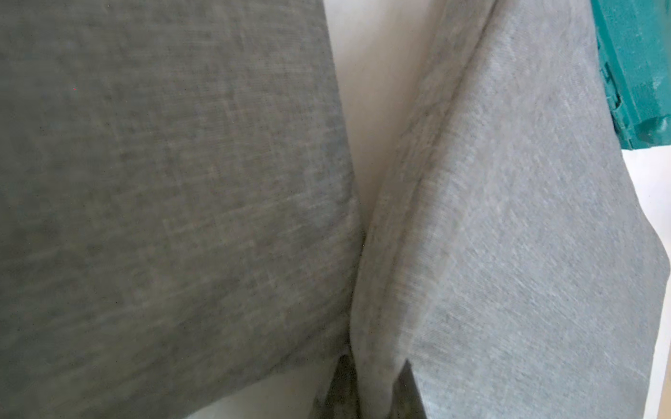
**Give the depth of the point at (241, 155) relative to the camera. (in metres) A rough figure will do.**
0.07 m

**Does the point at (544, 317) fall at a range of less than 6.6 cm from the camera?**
No

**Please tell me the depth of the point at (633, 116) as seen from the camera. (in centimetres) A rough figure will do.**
19 cm

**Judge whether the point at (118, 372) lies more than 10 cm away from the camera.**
No

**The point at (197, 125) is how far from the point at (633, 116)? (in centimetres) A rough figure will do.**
26 cm

